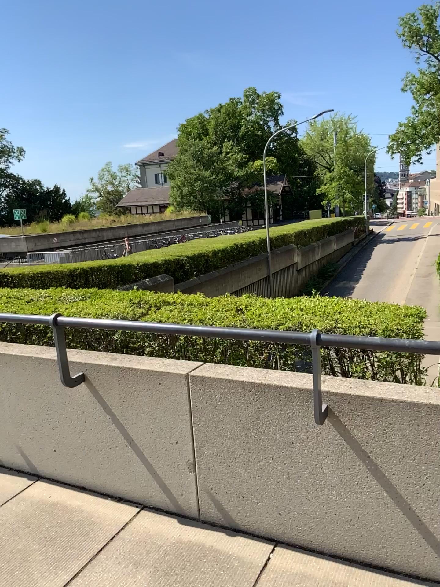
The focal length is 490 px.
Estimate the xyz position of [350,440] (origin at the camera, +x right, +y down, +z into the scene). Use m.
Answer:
(0.55, 0.64, 2.04)

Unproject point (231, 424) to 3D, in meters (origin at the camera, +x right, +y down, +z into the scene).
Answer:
(0.06, 0.64, 2.29)

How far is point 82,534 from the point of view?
2395mm

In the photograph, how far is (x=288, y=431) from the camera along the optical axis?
7.11 feet

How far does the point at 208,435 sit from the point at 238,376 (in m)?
0.35

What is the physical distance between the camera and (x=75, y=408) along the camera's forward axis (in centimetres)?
275

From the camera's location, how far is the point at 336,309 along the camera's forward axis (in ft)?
10.8

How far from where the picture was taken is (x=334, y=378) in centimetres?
208

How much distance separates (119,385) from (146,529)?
0.72 meters

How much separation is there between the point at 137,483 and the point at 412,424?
1.50 m

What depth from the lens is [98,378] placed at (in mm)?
2629

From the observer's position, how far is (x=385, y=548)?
2.07m

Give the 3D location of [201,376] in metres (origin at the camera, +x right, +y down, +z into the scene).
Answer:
(-0.08, 0.43, 2.34)

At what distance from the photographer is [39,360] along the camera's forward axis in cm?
284

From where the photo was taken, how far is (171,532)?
2.39 metres

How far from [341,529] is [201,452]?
28.4 inches

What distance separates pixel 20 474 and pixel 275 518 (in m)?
1.64

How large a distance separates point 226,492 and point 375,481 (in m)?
0.74
